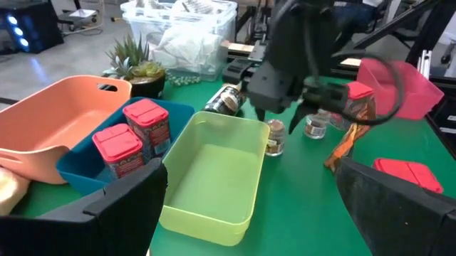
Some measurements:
The orange bin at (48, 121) lies at roughly 40cm from the camera.
Distance from the claw tips to the blue tray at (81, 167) is estimated at 31cm.
The TCP must translate sideways to align with the orange bin, by 33cm to the left.
